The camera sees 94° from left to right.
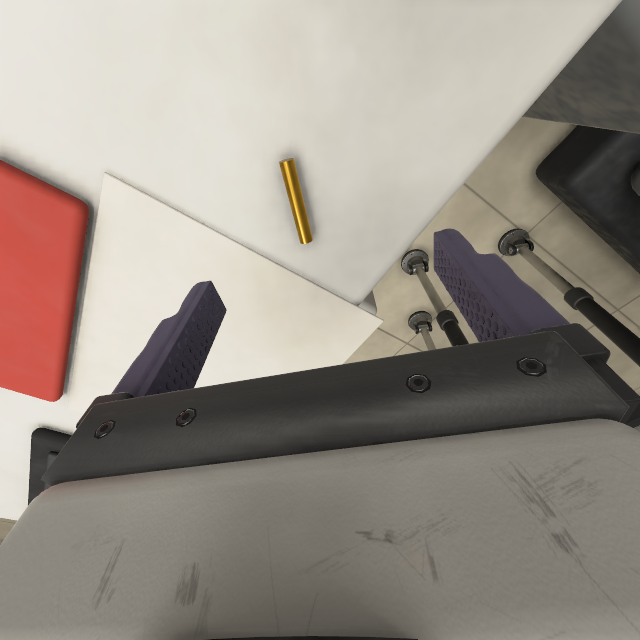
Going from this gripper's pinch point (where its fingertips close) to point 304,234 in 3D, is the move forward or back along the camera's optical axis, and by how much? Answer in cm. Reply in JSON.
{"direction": "forward", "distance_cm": 10.2}

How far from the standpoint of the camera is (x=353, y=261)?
28.1 cm

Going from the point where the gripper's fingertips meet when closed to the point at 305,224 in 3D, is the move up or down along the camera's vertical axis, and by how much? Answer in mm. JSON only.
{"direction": "up", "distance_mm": 57}

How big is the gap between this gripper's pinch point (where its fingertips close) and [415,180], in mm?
145

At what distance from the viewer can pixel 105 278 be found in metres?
0.291

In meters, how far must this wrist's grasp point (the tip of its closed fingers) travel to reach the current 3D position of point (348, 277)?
0.145

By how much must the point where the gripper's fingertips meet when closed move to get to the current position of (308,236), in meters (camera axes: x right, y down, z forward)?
(-0.010, -0.048, 0.104)

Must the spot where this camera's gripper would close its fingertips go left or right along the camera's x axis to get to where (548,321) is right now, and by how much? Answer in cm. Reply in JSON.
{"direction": "right", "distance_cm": 6.0}

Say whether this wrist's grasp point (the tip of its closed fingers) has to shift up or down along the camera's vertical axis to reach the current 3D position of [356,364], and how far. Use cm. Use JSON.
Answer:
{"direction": "down", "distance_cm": 3.3}

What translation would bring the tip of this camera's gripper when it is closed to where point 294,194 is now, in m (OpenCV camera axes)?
(-0.020, -0.075, 0.082)

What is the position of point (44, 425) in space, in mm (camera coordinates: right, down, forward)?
(-418, 160, 452)

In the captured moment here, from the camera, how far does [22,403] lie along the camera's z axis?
1.374 feet

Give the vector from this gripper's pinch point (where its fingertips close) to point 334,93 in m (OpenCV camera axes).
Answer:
(0.009, -0.132, 0.053)

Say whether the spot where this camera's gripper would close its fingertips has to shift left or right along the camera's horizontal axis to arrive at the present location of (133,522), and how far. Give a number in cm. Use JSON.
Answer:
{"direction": "left", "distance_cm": 3.2}

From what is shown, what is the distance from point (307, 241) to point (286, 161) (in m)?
0.063

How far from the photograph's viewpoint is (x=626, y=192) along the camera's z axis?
771 millimetres

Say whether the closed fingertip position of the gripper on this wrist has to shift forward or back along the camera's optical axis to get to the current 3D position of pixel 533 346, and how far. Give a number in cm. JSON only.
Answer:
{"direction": "back", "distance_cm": 9.2}

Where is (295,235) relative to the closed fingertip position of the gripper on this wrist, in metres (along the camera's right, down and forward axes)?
(-0.022, -0.052, 0.115)
